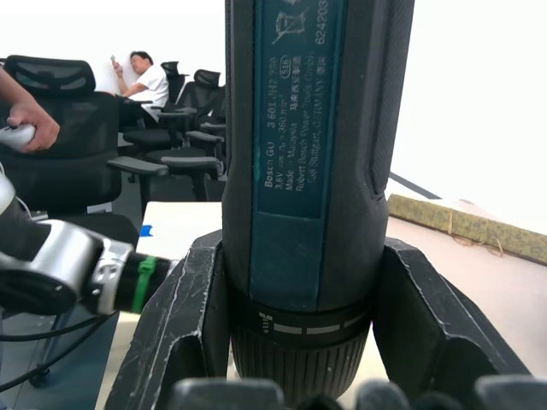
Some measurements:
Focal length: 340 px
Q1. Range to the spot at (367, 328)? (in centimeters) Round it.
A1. 8

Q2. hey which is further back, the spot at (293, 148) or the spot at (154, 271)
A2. spot at (154, 271)

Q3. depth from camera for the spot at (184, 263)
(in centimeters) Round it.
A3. 7

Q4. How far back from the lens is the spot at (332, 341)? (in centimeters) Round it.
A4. 7

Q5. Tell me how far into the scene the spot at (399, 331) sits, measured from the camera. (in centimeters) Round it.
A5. 7

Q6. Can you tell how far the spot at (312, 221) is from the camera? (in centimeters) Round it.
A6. 6

